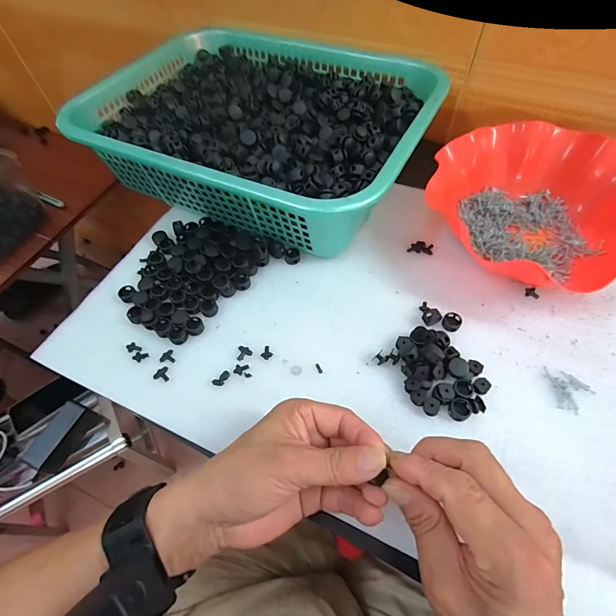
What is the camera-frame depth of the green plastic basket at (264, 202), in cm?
45.7
